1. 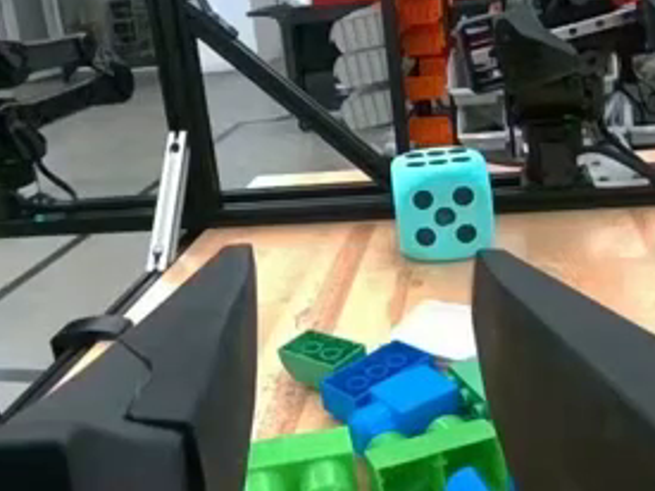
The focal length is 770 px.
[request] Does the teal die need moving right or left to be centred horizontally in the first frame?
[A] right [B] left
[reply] B
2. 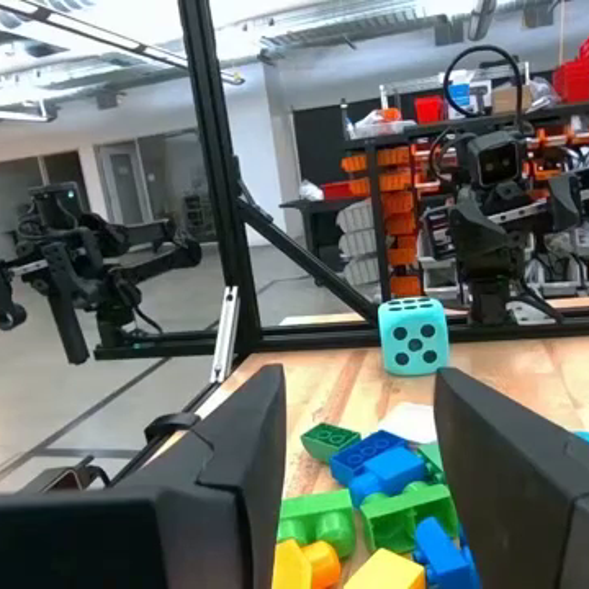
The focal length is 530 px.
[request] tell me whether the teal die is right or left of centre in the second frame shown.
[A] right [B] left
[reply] A
